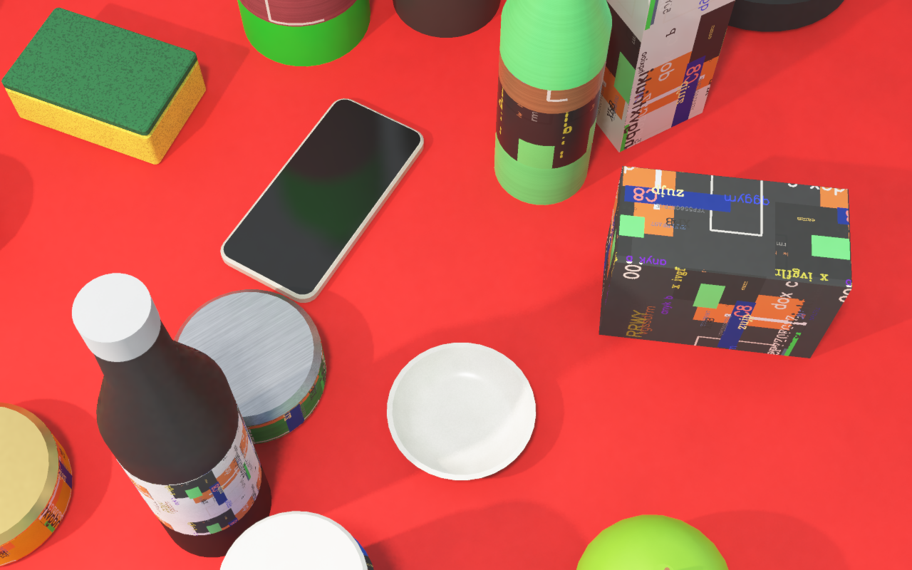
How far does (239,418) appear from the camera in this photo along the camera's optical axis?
565 mm

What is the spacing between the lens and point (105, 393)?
510 mm

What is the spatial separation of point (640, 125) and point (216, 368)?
34.3cm

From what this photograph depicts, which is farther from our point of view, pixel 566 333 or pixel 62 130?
pixel 62 130

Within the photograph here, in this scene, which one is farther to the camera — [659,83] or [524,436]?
[659,83]

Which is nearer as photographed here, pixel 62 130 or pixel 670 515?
pixel 670 515

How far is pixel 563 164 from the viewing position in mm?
720

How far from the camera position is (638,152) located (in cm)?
77.5

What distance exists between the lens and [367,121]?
0.78m

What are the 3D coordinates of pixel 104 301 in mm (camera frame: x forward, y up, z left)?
(460, -6, 135)

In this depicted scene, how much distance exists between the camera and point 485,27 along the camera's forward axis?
2.709ft

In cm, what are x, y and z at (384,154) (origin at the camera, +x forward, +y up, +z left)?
(76.4, 8.3, 4.6)

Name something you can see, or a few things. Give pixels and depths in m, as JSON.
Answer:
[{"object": "bottle", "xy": [171, 420], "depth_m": 0.510}, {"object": "bowl", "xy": [461, 411], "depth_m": 0.683}]

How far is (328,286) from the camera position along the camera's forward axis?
727 mm

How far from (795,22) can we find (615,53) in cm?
17.1

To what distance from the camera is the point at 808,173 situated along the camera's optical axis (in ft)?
2.52

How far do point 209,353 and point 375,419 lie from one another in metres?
0.10

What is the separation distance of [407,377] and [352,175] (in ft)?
0.48
